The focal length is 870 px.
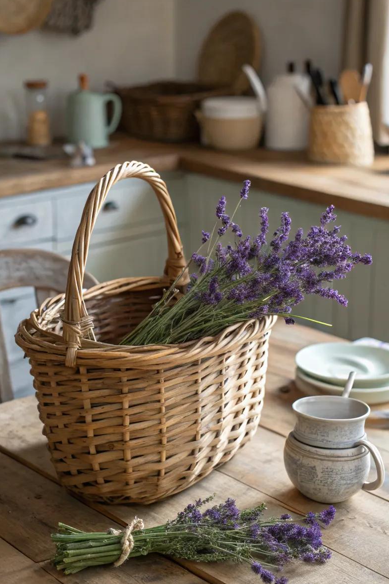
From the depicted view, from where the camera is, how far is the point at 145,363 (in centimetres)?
100

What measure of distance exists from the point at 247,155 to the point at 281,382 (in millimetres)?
1684

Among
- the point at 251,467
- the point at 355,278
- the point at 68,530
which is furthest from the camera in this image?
the point at 355,278

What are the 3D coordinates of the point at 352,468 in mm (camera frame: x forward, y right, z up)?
(1087, 195, -218)

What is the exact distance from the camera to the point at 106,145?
319 cm

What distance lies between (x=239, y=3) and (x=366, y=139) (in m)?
0.91

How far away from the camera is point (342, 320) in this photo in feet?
8.51

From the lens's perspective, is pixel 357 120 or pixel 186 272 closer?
pixel 186 272

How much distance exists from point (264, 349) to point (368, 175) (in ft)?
5.30

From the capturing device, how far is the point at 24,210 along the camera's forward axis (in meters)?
2.70

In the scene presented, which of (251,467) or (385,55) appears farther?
(385,55)

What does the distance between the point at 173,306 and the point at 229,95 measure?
234cm

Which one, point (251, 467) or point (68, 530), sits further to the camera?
point (251, 467)

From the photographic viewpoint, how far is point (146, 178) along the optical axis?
1221 mm

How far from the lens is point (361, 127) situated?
281 cm

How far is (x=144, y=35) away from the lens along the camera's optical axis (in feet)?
11.8

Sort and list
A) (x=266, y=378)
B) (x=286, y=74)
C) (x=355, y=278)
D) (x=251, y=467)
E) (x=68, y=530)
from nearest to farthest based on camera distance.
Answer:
(x=68, y=530) < (x=251, y=467) < (x=266, y=378) < (x=355, y=278) < (x=286, y=74)

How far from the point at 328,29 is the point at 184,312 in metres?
2.28

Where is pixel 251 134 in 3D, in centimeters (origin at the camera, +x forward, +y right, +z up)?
(313, 20, 57)

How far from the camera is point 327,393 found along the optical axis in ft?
4.60

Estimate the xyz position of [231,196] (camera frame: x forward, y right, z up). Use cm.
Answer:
(289, 12, 32)

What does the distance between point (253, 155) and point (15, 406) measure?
1826 mm

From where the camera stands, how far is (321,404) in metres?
1.18
